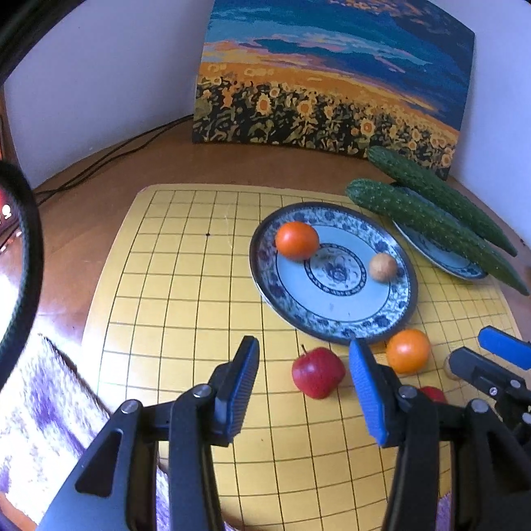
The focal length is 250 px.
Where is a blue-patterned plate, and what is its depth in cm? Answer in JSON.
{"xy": [327, 295], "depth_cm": 19.7}
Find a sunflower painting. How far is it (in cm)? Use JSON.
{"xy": [338, 76], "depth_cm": 29.3}
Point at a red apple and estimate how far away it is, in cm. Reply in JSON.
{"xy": [318, 371], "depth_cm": 13.5}
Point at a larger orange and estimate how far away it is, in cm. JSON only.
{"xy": [409, 347], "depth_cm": 15.7}
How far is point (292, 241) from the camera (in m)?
0.190
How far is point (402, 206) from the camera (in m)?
0.229
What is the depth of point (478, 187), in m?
0.461
